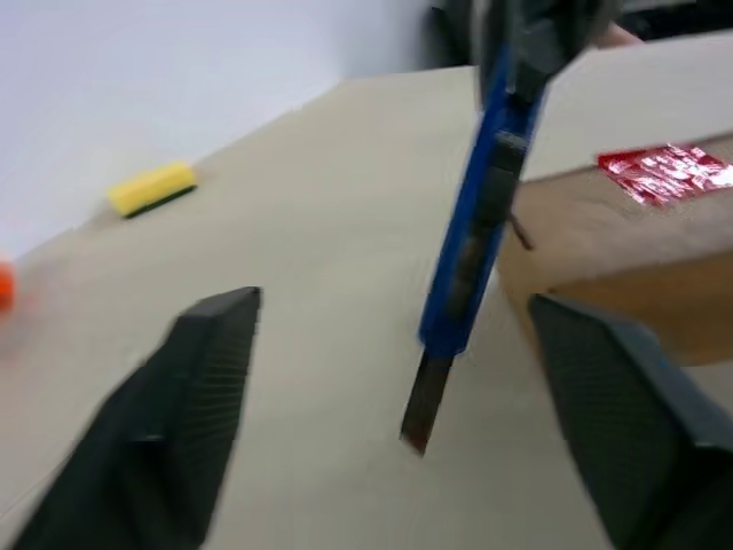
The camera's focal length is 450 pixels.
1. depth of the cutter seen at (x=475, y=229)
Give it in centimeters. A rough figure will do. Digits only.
11
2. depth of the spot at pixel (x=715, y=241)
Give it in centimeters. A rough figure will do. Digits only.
16
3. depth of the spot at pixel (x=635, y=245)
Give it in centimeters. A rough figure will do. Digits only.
17
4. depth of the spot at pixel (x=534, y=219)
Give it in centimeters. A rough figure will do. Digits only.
21
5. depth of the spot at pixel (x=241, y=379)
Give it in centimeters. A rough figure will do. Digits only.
9
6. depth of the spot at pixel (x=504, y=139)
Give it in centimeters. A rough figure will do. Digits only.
11
